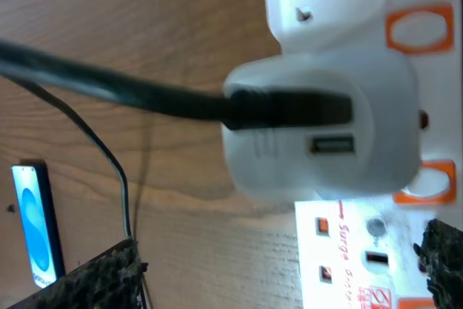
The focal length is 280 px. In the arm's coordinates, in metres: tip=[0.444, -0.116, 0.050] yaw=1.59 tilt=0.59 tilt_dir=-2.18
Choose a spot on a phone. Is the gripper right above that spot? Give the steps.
Phone: pixel (33, 190)
Where the gripper would land: (308, 223)
Gap right in the picture ≈ -0.337 m
Gap up in the picture ≈ -0.028 m, after correcting for the viewing angle (in raw pixels, the point is above the landing spot)
Picture right, in the arm's axes = (cos(yaw), sin(yaw)) = (cos(1.59), sin(1.59)) = (-0.019, 1.000)
Picture up, in the arm's axes = (-sin(yaw), cos(yaw)) = (-1.000, -0.019)
Move = gap right × picture right + gap up × picture up = -0.337 × (-0.019, 1.000) + (-0.028) × (-1.000, -0.019) = (0.034, -0.336) m
Goal = tip + move = (0.444, -0.116) + (0.034, -0.336) = (0.478, -0.452) m
Length of the move = √(0.034² + (-0.336)²) = 0.338 m
Lined up (within 0.02 m)? 0.338 ≥ 0.02, so no
